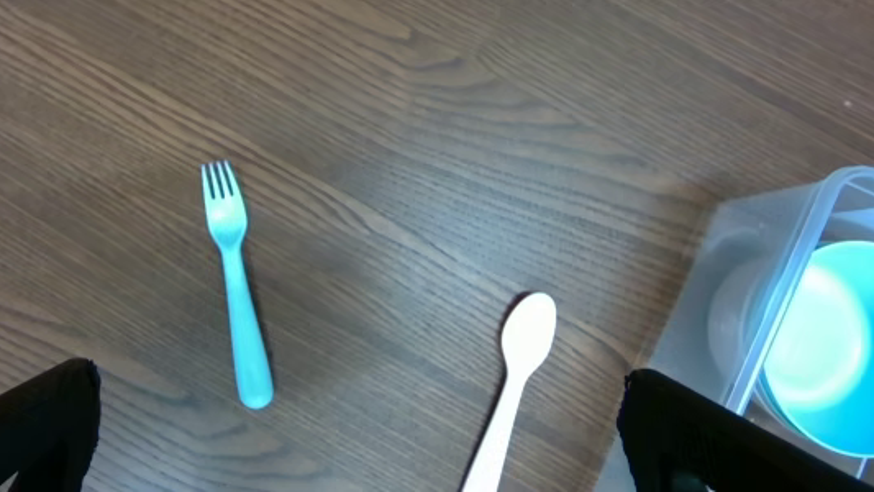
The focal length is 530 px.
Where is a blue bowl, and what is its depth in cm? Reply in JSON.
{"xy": [823, 379], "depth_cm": 33.8}
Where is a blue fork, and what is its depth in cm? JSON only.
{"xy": [222, 195], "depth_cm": 34.5}
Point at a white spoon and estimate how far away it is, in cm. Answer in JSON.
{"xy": [528, 330], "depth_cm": 34.7}
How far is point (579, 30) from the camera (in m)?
0.373
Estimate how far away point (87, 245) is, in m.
0.347
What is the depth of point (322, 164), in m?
0.357
